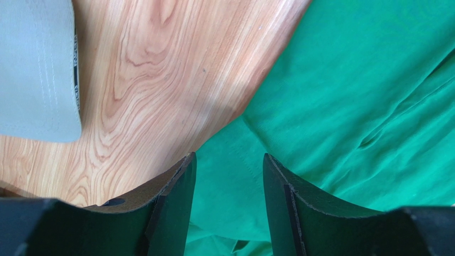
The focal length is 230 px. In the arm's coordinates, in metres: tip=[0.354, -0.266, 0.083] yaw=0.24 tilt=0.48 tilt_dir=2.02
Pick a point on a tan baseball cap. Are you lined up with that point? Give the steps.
Tan baseball cap: pixel (40, 116)
Going straight down, the gripper lands at: (236, 130)
Offset right in the image ≈ -0.171 m
Offset up in the image ≈ 0.008 m
Image right, in the arm's axes = (cos(yaw), sin(yaw)) = (cos(0.24), sin(0.24)) = (0.971, 0.238)
Image up, in the arm's axes = (-sin(yaw), cos(yaw)) = (-0.238, 0.971)
Move = offset right × image right + offset up × image up = -0.171 × (0.971, 0.238) + 0.008 × (-0.238, 0.971) = (-0.168, -0.033) m
Target = tip + move = (0.354, -0.266) + (-0.168, -0.033) = (0.186, -0.299) m
Distance to move = √((-0.168)² + (-0.033)²) = 0.171 m
Lined up (within 0.02 m)? 0.171 ≥ 0.02, so no
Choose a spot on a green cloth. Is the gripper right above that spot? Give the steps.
Green cloth: pixel (349, 113)
Going straight down, the gripper lands at: (236, 130)
Offset right in the image ≈ 0.094 m
Offset up in the image ≈ 0.014 m
Image right, in the arm's axes = (cos(yaw), sin(yaw)) = (cos(0.24), sin(0.24)) = (0.971, 0.238)
Image up, in the arm's axes = (-sin(yaw), cos(yaw)) = (-0.238, 0.971)
Move = offset right × image right + offset up × image up = 0.094 × (0.971, 0.238) + 0.014 × (-0.238, 0.971) = (0.088, 0.036) m
Target = tip + move = (0.354, -0.266) + (0.088, 0.036) = (0.442, -0.230) m
Distance to move = √(0.088² + 0.036²) = 0.095 m
Lined up (within 0.02 m)? 0.095 ≥ 0.02, so no
